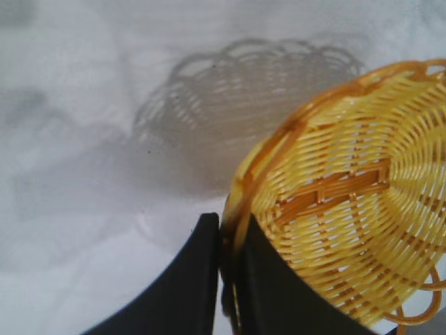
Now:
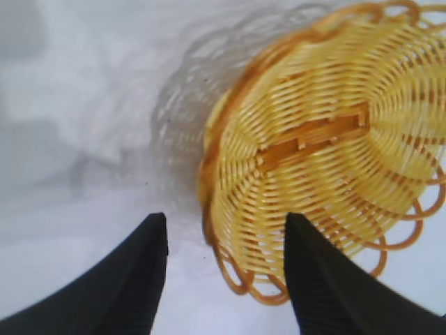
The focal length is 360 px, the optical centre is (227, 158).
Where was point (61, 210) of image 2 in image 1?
[61, 178]
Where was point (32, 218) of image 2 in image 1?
[32, 182]
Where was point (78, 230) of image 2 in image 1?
[73, 200]
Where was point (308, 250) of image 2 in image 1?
on the gripper
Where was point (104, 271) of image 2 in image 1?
on the gripper
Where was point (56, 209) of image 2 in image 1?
[56, 177]
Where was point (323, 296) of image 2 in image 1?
on the gripper
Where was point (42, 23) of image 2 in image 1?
out of view
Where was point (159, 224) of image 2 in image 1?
on the gripper
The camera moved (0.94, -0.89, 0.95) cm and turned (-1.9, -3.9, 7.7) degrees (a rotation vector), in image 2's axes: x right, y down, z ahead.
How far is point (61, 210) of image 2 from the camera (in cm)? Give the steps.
In image 1: (61, 178)
Lens distortion: small
Corrected for the turn = (61, 178) rotated by (1.9, 3.9, -7.7) degrees = (93, 185)
Shift in x = 93 - 61 = 32 px
Pixels from centre = 93 - 227 = -134 px
Depth = (focal length * move right - pixels from centre * move ahead) / shift = (360 * 0.94 - (-134) * 0.95) / 32 = (338.4 - (-127.3)) / 32 = 465.7 / 32 = 14.6 cm
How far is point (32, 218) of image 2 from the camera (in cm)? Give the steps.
In image 1: (32, 182)
Lens distortion: small
Corrected for the turn = (32, 182) rotated by (1.9, 3.9, -7.7) degrees = (67, 193)
Shift in x = 67 - 32 = 35 px
Pixels from centre = 67 - 227 = -160 px
Depth = (focal length * move right - pixels from centre * move ahead) / shift = (360 * 0.94 - (-160) * 0.95) / 35 = (338.4 - (-152)) / 35 = 490.4 / 35 = 14.0 cm
